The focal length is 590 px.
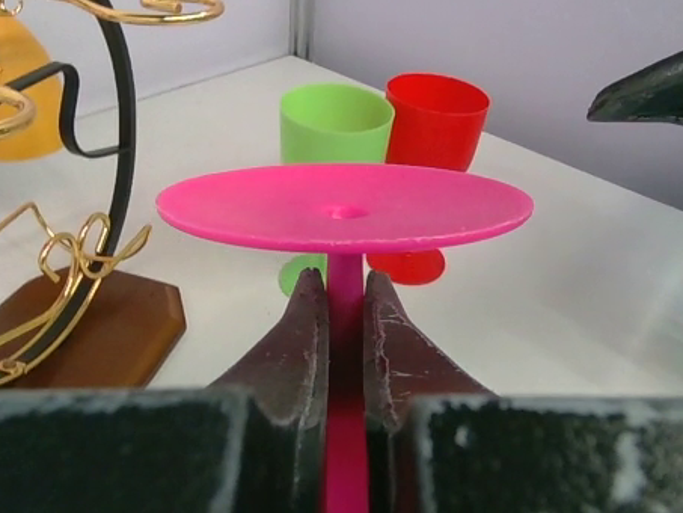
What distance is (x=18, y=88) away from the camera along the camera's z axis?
31.6 centimetres

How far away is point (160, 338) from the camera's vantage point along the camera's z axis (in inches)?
17.27

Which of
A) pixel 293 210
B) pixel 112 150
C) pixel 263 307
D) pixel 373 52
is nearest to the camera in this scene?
pixel 293 210

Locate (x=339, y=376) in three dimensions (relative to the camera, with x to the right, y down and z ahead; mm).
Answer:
(0, 23, 116)

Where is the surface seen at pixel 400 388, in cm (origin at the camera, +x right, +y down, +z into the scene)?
(0.8, 1.8, 8.1)

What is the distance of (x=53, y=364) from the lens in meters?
0.411

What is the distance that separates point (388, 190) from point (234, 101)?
721mm

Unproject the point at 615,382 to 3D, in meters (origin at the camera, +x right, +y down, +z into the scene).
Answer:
(0.213, 0.097, 0.454)

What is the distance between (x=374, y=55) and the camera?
35.96 inches

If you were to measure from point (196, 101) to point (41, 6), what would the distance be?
8.47 inches

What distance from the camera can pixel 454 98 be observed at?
0.484m

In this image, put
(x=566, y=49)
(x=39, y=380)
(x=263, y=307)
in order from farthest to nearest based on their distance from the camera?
1. (x=566, y=49)
2. (x=263, y=307)
3. (x=39, y=380)

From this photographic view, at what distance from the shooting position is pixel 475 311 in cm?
50.5

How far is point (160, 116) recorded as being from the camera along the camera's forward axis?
0.753 meters

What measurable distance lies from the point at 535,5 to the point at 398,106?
40.7cm

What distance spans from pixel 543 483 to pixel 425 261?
0.522 m

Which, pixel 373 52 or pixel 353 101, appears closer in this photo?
pixel 353 101

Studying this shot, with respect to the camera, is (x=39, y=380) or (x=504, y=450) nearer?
(x=504, y=450)

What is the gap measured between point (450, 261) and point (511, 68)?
36.6cm

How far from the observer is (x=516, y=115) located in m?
0.806

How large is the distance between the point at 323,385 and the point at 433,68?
83.4 cm

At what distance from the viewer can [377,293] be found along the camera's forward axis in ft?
0.417
